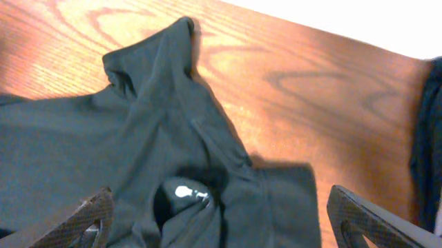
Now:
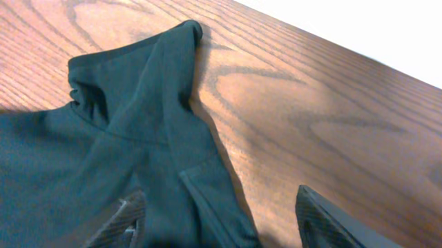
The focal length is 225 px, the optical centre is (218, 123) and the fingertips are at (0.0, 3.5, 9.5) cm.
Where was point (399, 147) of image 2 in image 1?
[342, 88]
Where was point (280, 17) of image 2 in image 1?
[249, 7]
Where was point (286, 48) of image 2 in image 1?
[256, 29]
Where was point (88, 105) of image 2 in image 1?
[122, 85]
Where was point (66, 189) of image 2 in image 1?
[115, 143]
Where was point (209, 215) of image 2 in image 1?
[213, 146]
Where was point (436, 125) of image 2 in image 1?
[366, 70]
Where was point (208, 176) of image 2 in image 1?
[210, 121]
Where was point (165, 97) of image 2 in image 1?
[174, 73]
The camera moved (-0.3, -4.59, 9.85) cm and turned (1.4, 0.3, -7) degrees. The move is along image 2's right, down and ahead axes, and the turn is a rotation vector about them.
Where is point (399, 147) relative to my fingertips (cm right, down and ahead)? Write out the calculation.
In image 1: (342, 88)
Lens distortion: small
Without the rotation = (342, 88) rotated by (-1.4, -0.3, 7) degrees = (343, 109)
Parallax in x = 343 - 399 = -56 px
Pixels from centre = 343 - 218 = 125 px
Depth = (focal length * move right - pixels from centre * move ahead) / parallax = (225 * (-0.3) - 125 * 9.85) / (-56) = (-67.5 - 1231.25) / (-56) = -1298.75 / (-56) = 23.2 cm
Right of the camera ~ 18.9 cm
Down from the camera ~ 2.6 cm
From the fingertips = (right, down, depth) - fingertips = (18.9, 2.6, 23.2) - (0.0, 3.5, 9.5) = (18.9, -0.9, 13.7) cm
Between the fingers? no
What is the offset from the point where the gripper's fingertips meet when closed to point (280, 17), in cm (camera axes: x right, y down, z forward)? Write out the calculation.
In image 1: (249, 7)
Lens distortion: small
Without the rotation = (249, 7) rotated by (-1.4, -0.3, 7) degrees = (261, 18)
Parallax in x = 261 - 280 = -19 px
Pixels from centre = 261 - 218 = 43 px
Depth = (focal length * move right - pixels from centre * move ahead) / parallax = (225 * (-0.3) - 43 * 9.85) / (-19) = (-67.5 - 423.55) / (-19) = -491.05 / (-19) = 25.8 cm
Right of the camera = (x - centre x) * depth / focal length = (280 - 218) * 25.8 / 225 = 7.1 cm
Down from the camera = (y - centre y) * depth / focal length = (17 - 123) * 25.8 / 225 = -12.2 cm
From the fingertips = (right, down, depth) - fingertips = (7.1, -12.2, 25.8) - (0.0, 3.5, 9.5) = (7.1, -15.7, 16.3) cm
Between the fingers? no
